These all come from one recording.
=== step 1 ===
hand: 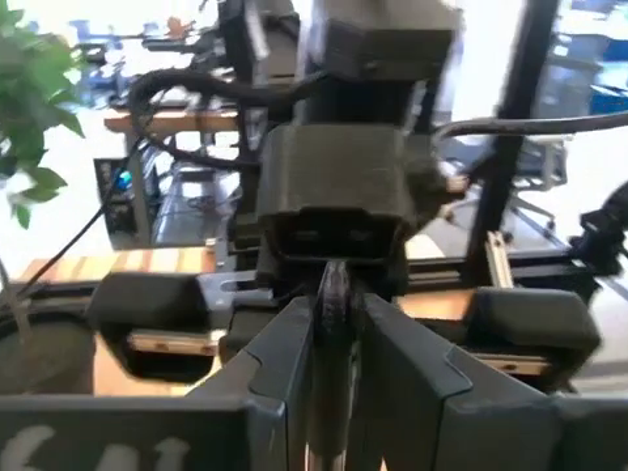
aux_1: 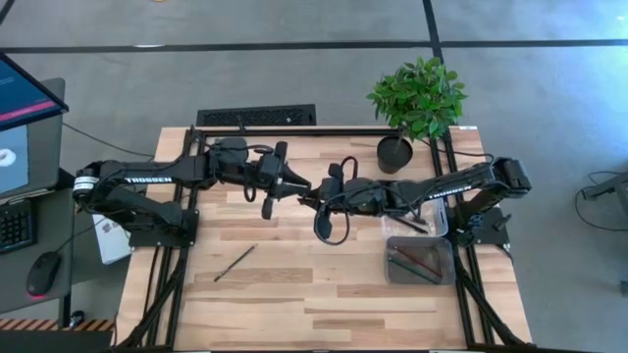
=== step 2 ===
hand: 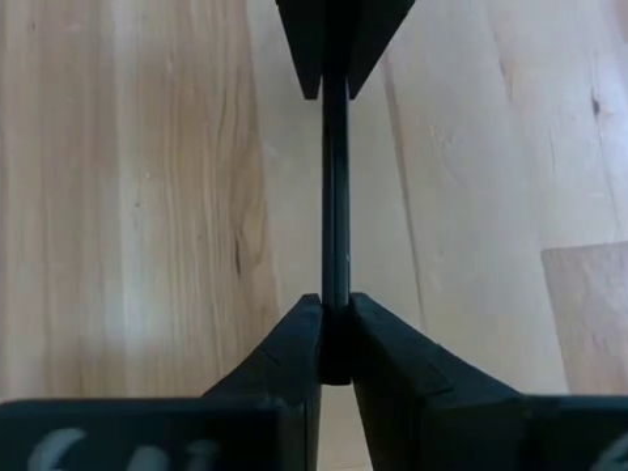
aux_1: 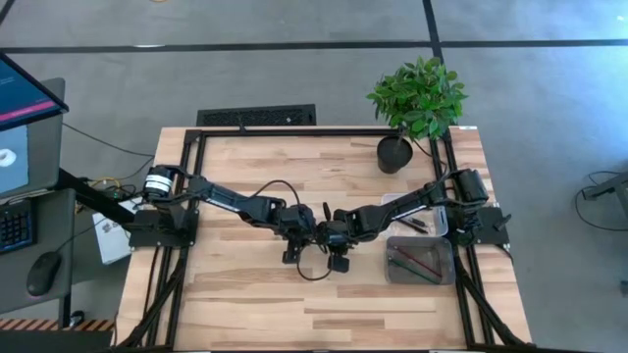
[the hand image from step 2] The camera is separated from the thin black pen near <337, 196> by 10.3 cm.
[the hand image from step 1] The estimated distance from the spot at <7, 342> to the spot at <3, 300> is 21.8 cm.
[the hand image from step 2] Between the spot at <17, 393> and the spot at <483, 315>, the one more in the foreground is the spot at <17, 393>.
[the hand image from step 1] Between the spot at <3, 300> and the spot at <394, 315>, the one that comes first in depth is the spot at <394, 315>.
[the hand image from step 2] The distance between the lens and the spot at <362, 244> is 13.1 cm.
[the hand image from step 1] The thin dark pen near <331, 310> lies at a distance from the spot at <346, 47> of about 10.6 cm.
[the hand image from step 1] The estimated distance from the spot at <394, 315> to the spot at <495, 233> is 63.3 cm.
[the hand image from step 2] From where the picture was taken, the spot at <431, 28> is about 14.9 cm away.
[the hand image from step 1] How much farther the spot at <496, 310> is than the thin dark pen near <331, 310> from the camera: 4.7 cm.
